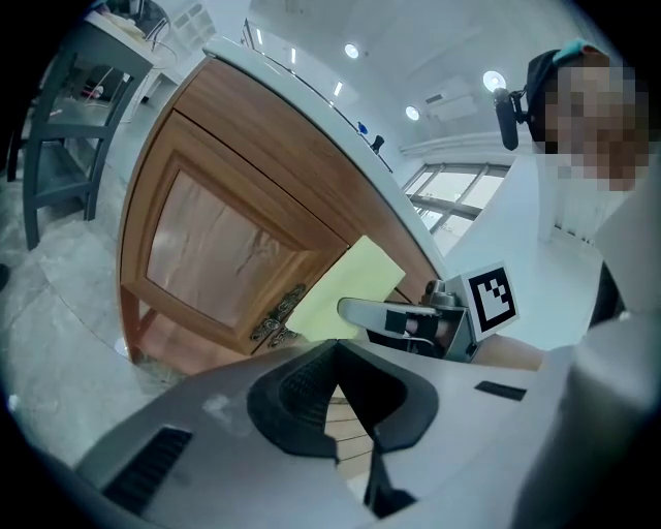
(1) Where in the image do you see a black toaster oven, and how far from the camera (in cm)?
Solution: The camera can't see the black toaster oven from here.
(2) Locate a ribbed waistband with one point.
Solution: I can't answer that: there isn't a ribbed waistband in the photo.
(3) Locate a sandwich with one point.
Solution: I don't see a sandwich.
(4) Camera distance of the cabinet doors located at [223, 248]? Give it in cm. Use a full sentence.
Solution: The cabinet doors located at [223, 248] are at a depth of 17.0 cm.
